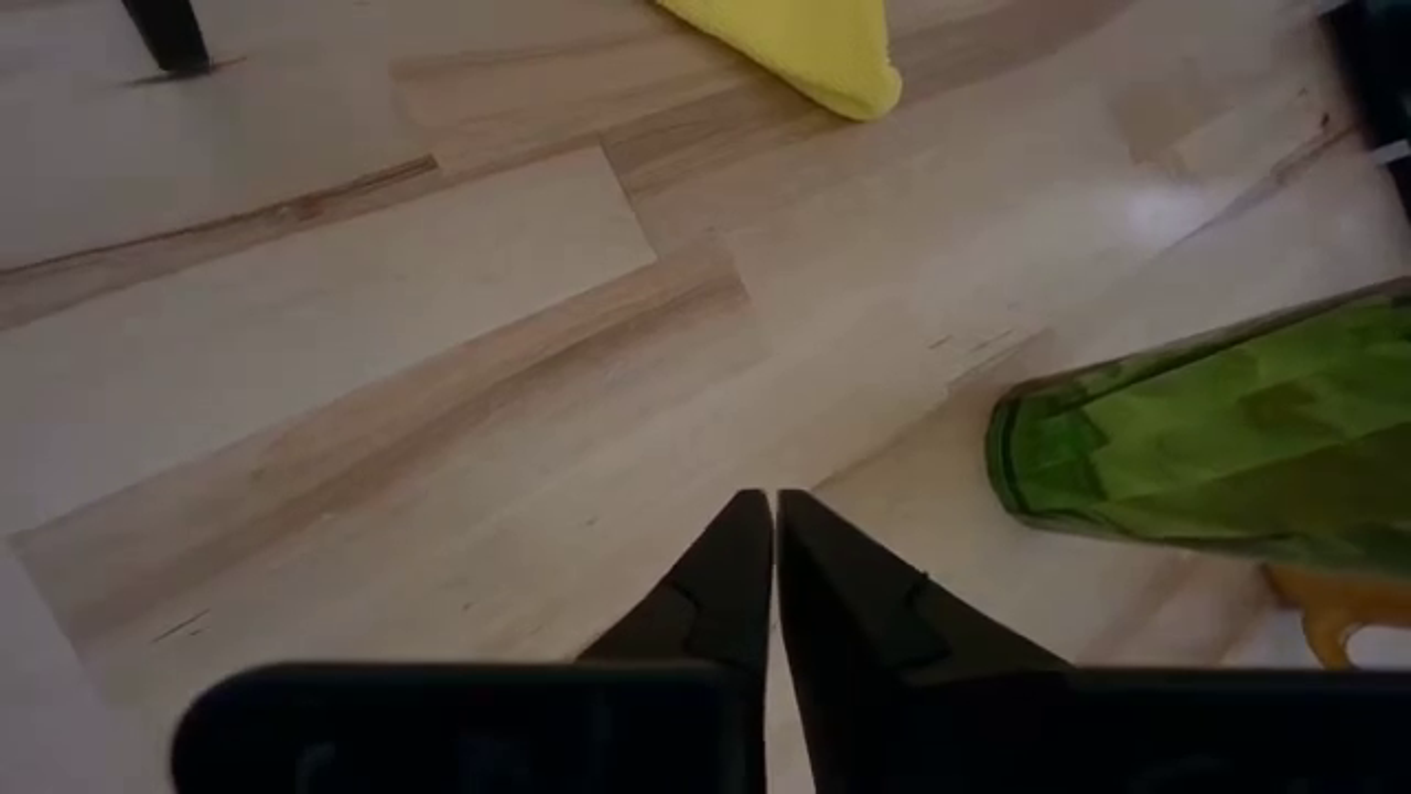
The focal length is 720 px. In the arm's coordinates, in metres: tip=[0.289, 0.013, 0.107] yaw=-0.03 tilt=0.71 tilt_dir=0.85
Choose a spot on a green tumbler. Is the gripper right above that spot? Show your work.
Green tumbler: at (1222, 442)
Spot straight below the gripper: (556, 533)
Error right in the image ≈ 0.166 m
Error up in the image ≈ 0.025 m
Image right, in the arm's axes = (cos(yaw), sin(yaw)) = (cos(-0.03), sin(-0.03)) = (1.000, -0.030)
Image up, in the arm's axes = (-sin(yaw), cos(yaw)) = (0.030, 1.000)
Move = error right × image right + error up × image up = 0.166 × (1.000, -0.030) + 0.025 × (0.030, 1.000) = (0.167, 0.020) m
Target = tip + move = (0.289, 0.013) + (0.167, 0.020) = (0.456, 0.033) m
Length of the move = √(0.167² + 0.020²) = 0.168 m
Lined up (within 0.02 m)? 0.168 ≥ 0.02, so no
